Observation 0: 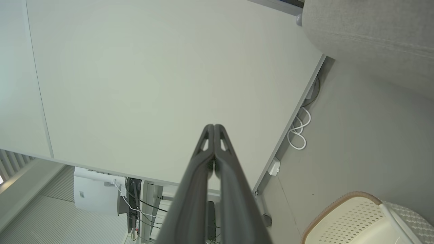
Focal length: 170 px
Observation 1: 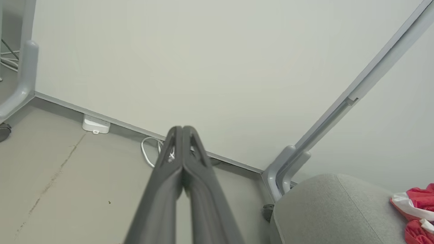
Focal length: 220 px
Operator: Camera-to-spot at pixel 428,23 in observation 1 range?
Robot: 0.695m
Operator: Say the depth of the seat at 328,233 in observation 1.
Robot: 0.552m
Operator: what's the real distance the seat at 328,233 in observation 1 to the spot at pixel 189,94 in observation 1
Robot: 0.533m
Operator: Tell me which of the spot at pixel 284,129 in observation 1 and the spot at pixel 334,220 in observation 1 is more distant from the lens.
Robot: the spot at pixel 284,129 in observation 1
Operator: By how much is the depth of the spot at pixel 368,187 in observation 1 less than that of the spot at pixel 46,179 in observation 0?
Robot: 1.662m
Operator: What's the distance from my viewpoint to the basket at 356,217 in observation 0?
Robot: 0.406m
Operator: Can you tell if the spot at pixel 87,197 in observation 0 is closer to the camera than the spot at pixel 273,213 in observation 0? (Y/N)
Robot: N
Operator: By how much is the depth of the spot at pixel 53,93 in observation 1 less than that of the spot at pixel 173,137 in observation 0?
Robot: 0.179m
